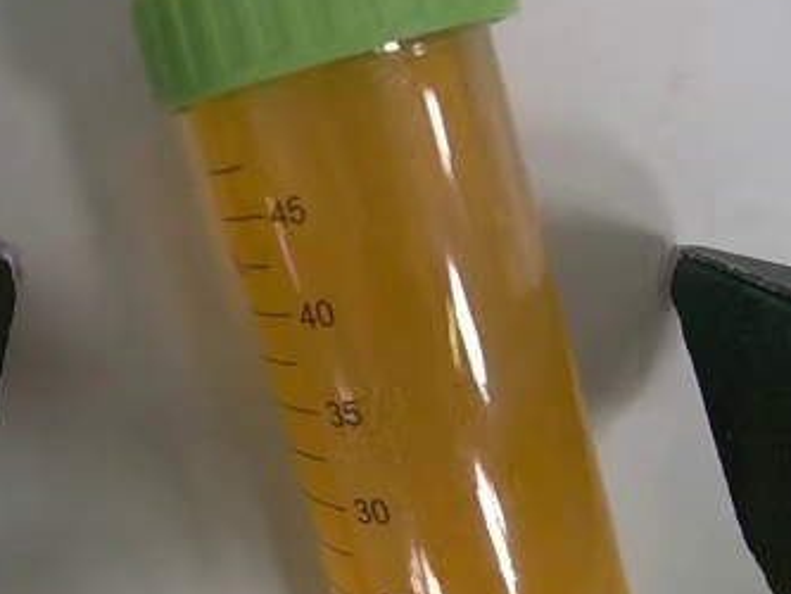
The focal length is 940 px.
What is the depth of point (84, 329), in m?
0.10
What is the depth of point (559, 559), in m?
0.09
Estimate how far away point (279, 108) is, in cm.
8.2
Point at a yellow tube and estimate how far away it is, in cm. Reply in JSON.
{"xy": [366, 172], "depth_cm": 8.1}
